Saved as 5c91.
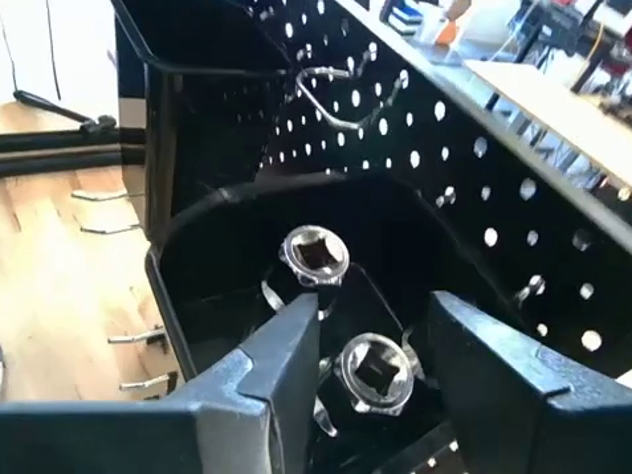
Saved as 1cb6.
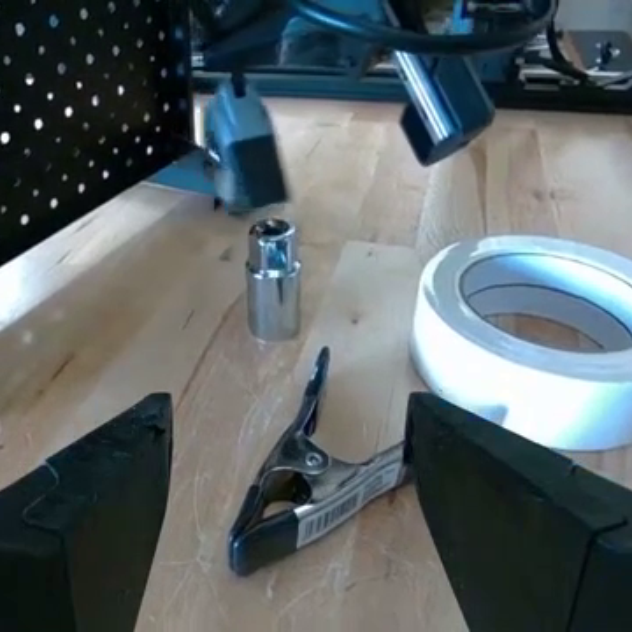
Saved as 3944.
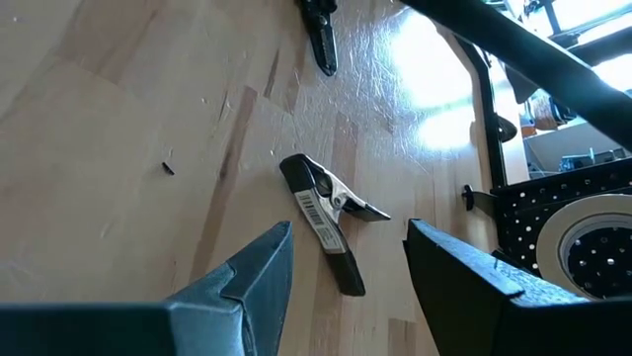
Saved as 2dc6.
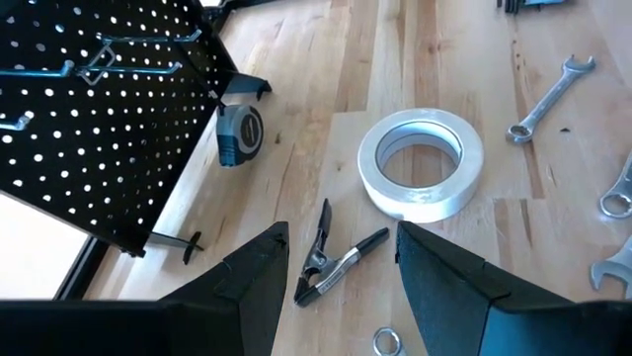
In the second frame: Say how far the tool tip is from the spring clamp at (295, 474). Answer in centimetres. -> 9.4 centimetres
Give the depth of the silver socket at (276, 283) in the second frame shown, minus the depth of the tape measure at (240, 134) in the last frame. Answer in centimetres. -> -9.0 centimetres
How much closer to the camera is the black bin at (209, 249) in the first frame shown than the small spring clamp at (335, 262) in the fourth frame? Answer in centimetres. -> 13.5 centimetres
